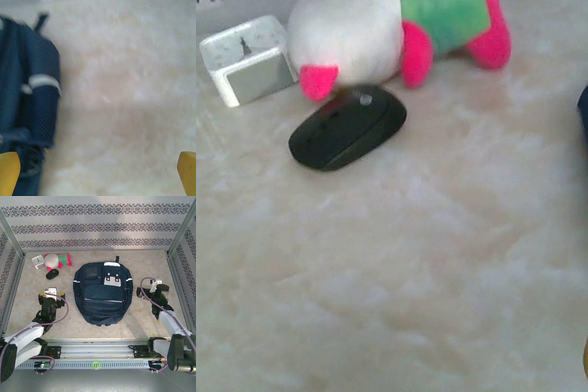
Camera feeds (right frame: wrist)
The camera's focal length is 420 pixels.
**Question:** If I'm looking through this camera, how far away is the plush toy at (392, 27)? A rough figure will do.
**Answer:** 342 mm

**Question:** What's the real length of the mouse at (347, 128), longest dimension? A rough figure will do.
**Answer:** 87 mm

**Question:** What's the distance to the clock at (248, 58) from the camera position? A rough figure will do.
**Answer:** 376 mm

